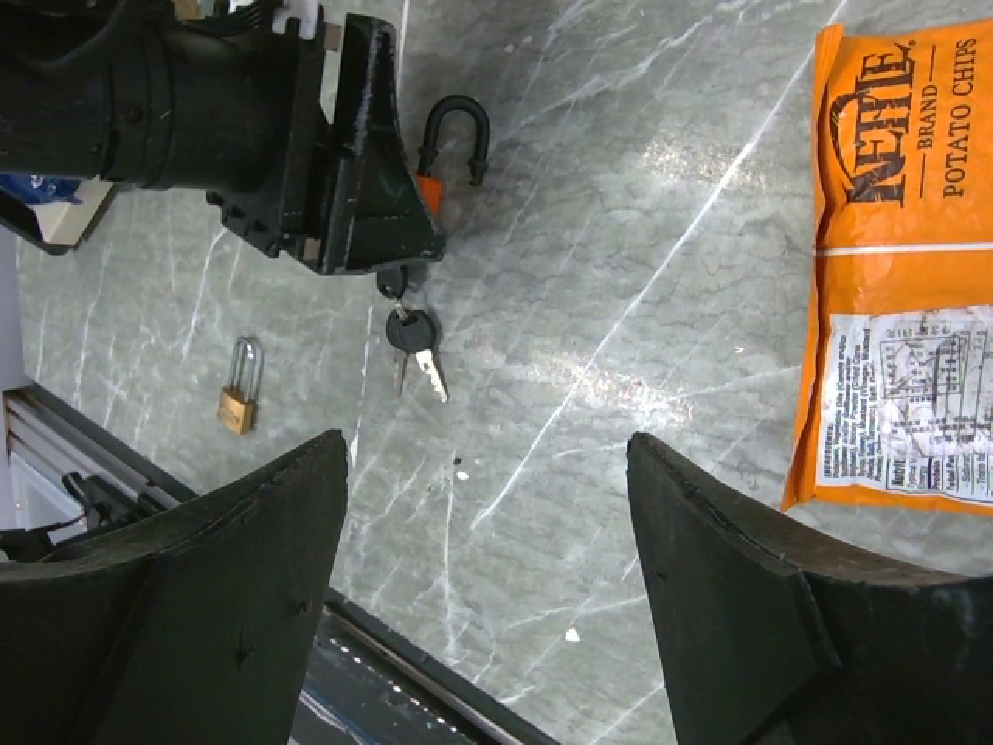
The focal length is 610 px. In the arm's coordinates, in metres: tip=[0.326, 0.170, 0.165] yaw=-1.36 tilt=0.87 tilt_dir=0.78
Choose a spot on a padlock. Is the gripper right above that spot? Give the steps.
Padlock: pixel (427, 188)
Going straight down, the gripper lands at: (684, 360)
Error right in the image ≈ -0.129 m
Error up in the image ≈ 0.082 m
Image right, in the arm's axes = (cos(yaw), sin(yaw)) = (cos(-1.36), sin(-1.36)) = (0.209, -0.978)
Image up, in the arm's axes = (-sin(yaw), cos(yaw)) = (0.978, 0.209)
Move = error right · image right + error up · image up = -0.129 · (0.209, -0.978) + 0.082 · (0.978, 0.209) = (0.053, 0.143) m
New position = tip + move = (0.326, 0.170) + (0.053, 0.143) = (0.379, 0.313) m
Distance to move = √(0.053² + 0.143²) = 0.153 m
Lined up (within 0.02 m)? 0.153 ≥ 0.02, so no
